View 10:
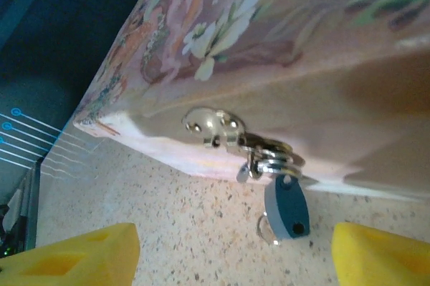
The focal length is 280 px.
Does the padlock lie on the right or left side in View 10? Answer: right
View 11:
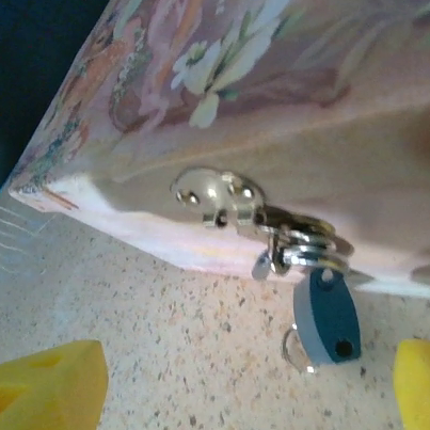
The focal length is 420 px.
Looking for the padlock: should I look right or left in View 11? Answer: right
